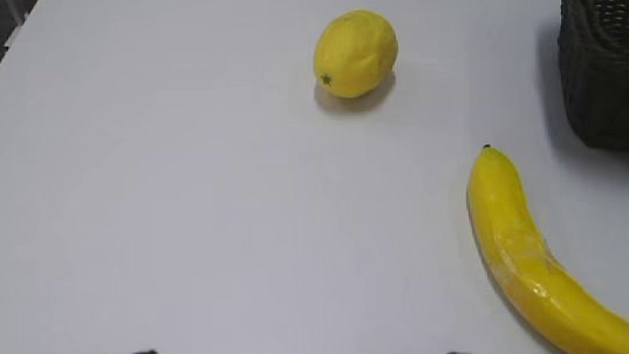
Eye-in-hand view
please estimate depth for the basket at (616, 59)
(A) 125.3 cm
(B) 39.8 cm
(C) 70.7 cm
B
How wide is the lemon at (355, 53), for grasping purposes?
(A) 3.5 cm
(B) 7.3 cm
B
